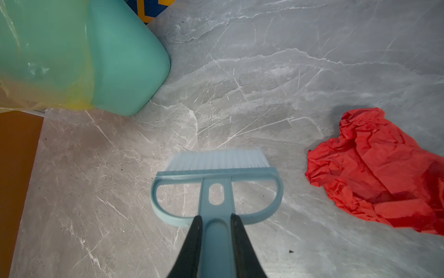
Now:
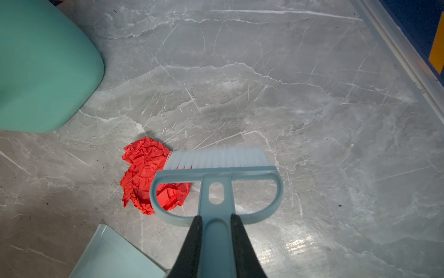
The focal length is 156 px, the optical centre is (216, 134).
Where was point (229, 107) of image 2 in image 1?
[276, 93]
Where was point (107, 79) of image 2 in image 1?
[171, 75]
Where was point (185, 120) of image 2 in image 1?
[231, 107]
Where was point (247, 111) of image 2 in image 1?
[297, 96]
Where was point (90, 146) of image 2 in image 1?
[154, 128]
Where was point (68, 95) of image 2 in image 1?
[144, 86]
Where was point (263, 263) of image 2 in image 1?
[305, 266]
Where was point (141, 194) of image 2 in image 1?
hidden
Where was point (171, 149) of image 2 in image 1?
[216, 133]
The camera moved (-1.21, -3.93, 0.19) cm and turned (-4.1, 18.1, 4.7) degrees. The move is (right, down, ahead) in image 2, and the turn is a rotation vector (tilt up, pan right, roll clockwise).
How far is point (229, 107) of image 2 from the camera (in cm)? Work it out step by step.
Same point in image 1: (276, 93)
Lens distortion: small
Without the rotation = (276, 93) rotated by (4.1, -18.1, -4.7) degrees = (221, 81)
Disparity in y = 81 − 107 = -26 px
Pixels from centre = 81 − 134 = -53 px
Depth = (focal length × move down − pixels from centre × move ahead) ÷ disparity = (156 × (-3.93) − (-53) × 0.19) ÷ (-26) = (-613.08 − (-10.07)) ÷ (-26) = -603.01 ÷ (-26) = 23.2 cm
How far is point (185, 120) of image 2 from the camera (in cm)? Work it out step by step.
Same point in image 1: (231, 107)
Lens distortion: small
Without the rotation = (231, 107) rotated by (4.1, -18.1, -4.7) degrees = (178, 95)
Disparity in y = 95 − 120 = -25 px
Pixels from centre = 95 − 134 = -39 px
Depth = (focal length × move down − pixels from centre × move ahead) ÷ disparity = (156 × (-3.93) − (-39) × 0.19) ÷ (-25) = (-613.08 − (-7.41)) ÷ (-25) = -605.67 ÷ (-25) = 24.2 cm
